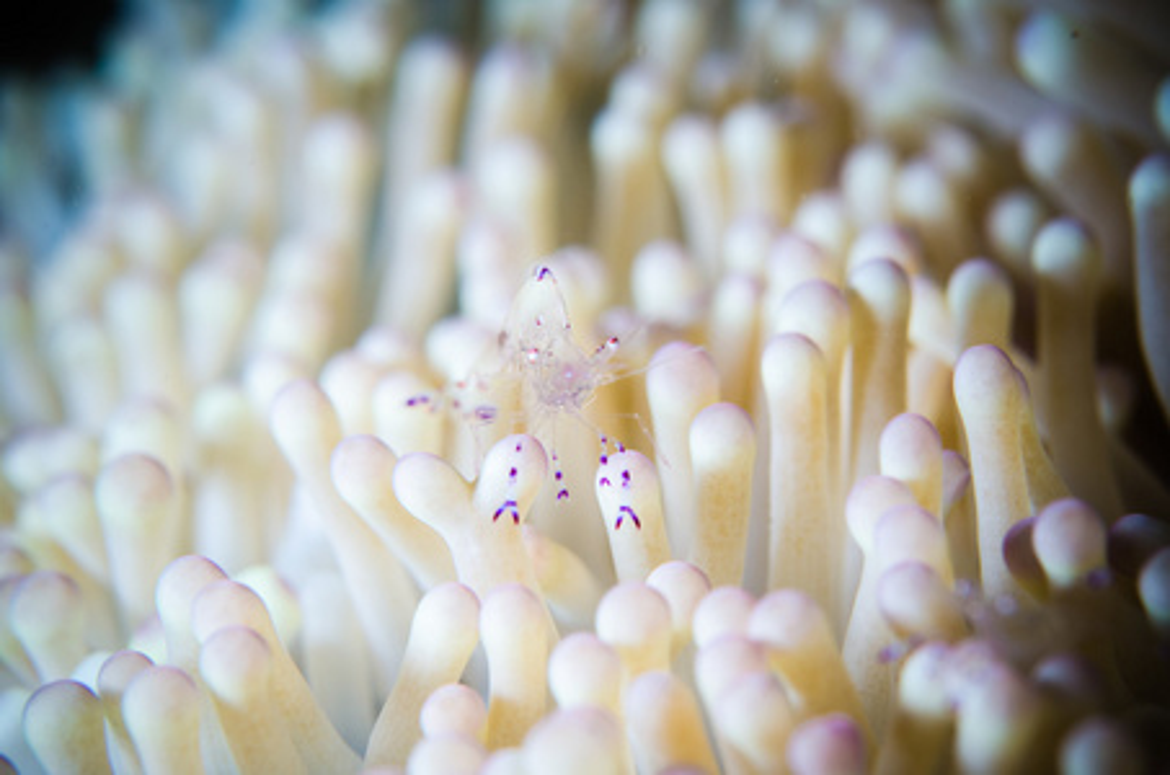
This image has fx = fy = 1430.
(1) Estimate depth: the transparent shrimp @ 535,373.
Solution: The distance between the camera and the transparent shrimp @ 535,373 comes out to 13.5 centimeters.
